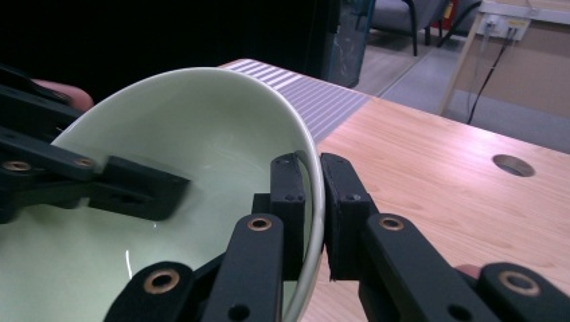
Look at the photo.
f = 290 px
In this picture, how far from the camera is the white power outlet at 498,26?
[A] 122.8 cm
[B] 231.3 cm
A
